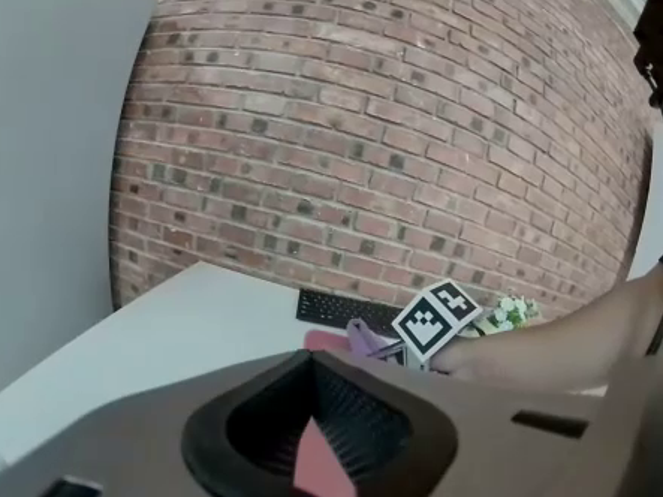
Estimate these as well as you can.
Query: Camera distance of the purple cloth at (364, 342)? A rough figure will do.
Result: Roughly 362 millimetres.
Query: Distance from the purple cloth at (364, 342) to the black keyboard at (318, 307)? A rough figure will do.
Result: Roughly 174 millimetres.
